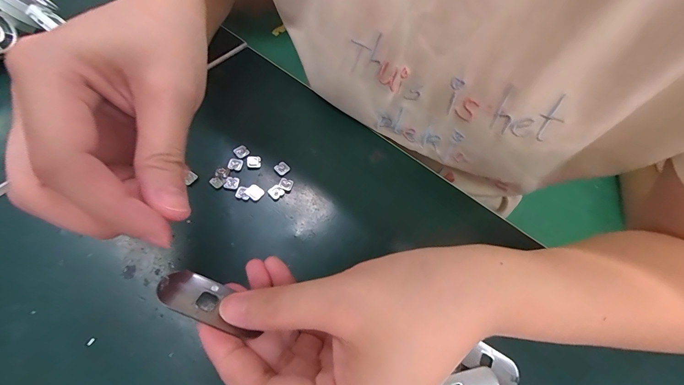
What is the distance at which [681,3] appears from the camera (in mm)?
136

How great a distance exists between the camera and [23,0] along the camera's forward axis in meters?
0.256

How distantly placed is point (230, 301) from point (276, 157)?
0.460 feet

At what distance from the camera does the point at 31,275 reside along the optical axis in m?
0.238

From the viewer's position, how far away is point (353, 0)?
20.9 cm

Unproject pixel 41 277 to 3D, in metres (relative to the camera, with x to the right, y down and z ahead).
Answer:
(-0.229, 0.065, 0.244)

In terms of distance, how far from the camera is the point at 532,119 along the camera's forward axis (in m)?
0.199

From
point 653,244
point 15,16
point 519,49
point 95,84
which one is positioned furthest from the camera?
point 15,16

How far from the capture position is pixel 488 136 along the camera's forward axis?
0.220 m

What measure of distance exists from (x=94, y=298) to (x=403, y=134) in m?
0.297

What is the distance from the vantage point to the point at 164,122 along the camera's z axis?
133mm

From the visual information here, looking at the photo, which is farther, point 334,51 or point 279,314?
point 334,51

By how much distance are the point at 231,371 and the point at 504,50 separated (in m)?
0.216

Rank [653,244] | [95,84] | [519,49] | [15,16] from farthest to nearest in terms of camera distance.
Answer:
[15,16] → [653,244] → [519,49] → [95,84]

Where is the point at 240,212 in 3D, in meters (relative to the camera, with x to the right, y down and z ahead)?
(-0.075, 0.015, 0.236)

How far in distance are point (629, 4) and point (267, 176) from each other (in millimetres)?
229

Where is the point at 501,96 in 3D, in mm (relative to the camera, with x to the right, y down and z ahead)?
(100, -60, 201)

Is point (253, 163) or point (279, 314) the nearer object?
point (279, 314)

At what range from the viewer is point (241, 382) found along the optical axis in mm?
123

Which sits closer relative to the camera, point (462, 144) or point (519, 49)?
point (519, 49)

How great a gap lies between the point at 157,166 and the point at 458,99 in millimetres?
187

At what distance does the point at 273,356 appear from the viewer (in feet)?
0.467

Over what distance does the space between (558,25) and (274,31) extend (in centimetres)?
136.9
